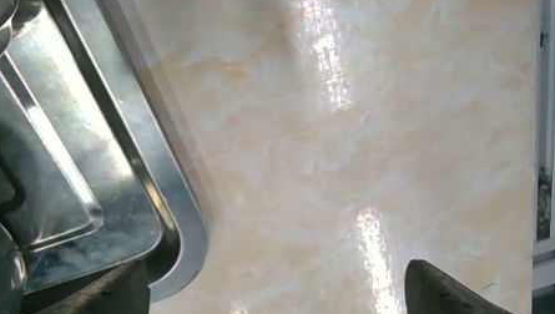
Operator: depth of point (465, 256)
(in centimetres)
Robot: 28.0 cm or so.
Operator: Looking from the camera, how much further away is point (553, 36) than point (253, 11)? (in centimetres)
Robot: I'd say 5.3 cm.
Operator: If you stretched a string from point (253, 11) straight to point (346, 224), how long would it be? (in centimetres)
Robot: It comes to 11.0 cm.
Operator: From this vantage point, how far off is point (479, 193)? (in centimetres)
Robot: It's 25.9 cm away.
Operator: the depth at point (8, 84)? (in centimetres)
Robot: Close to 20.2 cm.
